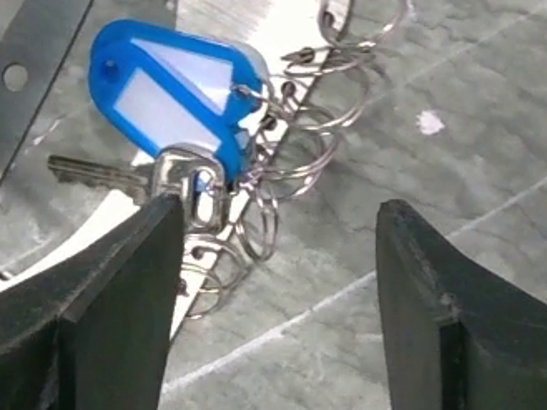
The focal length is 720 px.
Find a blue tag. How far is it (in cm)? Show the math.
Pixel: (168, 77)
Endpoints: (89, 75), (245, 116)
Span in pixels = sqrt((245 - 89)^2 + (116 - 75)^2) = 161 px
Physical span: about 4.3 cm
Distance = focal length * physical span / span in pixels = 720 * 4.3 / 161 = 19.2 cm
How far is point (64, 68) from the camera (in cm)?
19.9
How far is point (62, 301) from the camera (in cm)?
9.0
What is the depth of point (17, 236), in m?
0.203
